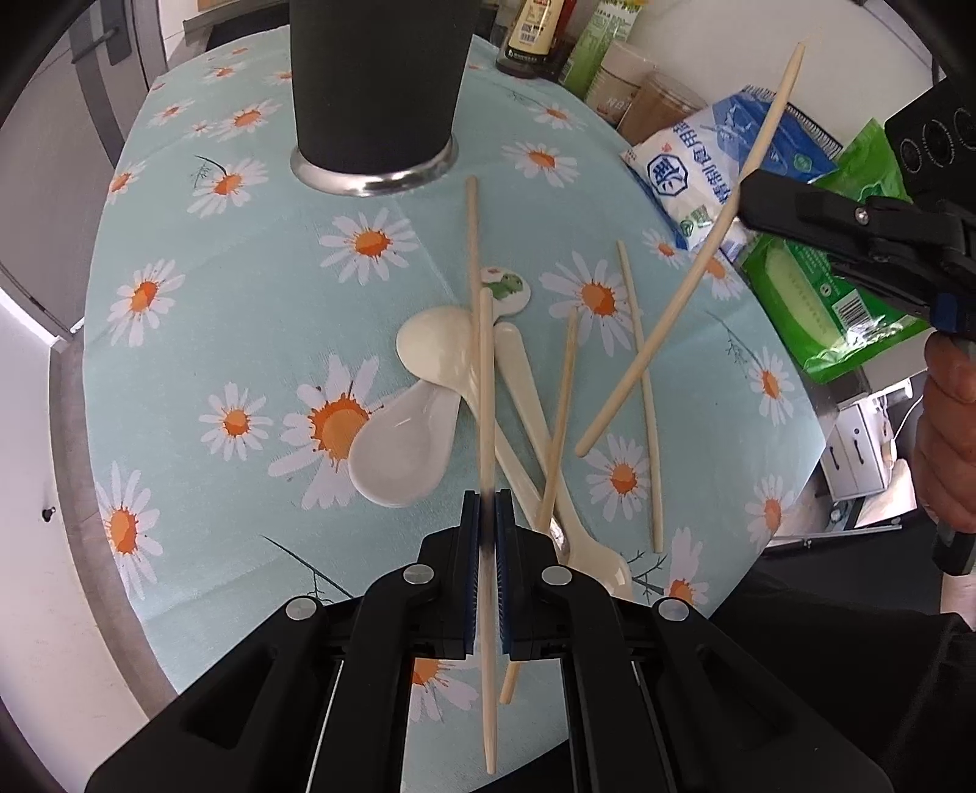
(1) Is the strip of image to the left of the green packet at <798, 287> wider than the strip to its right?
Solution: yes
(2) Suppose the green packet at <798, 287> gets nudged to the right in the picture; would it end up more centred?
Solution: no
